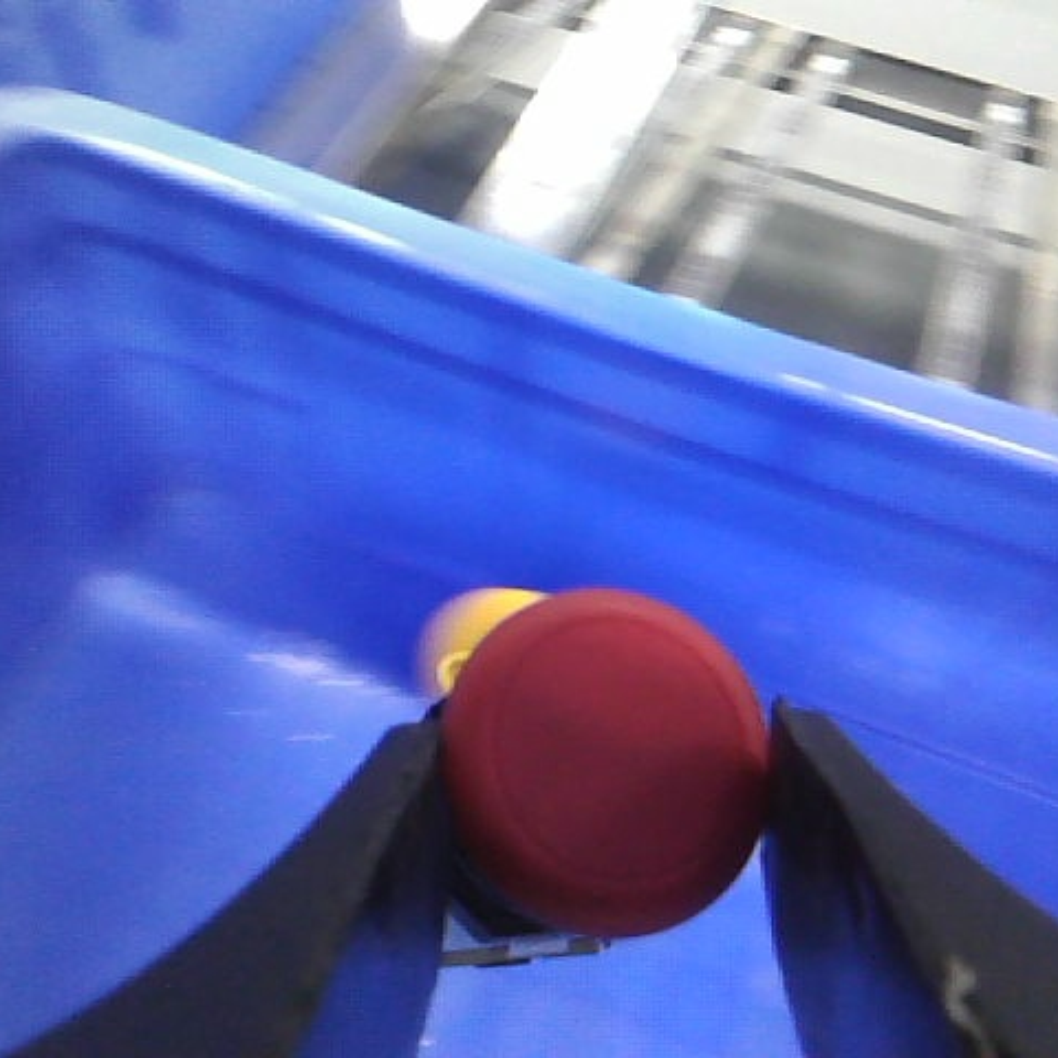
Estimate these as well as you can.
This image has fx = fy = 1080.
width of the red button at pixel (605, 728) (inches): 1.3
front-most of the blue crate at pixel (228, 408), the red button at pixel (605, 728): red button
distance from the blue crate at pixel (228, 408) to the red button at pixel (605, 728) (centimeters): 25.6
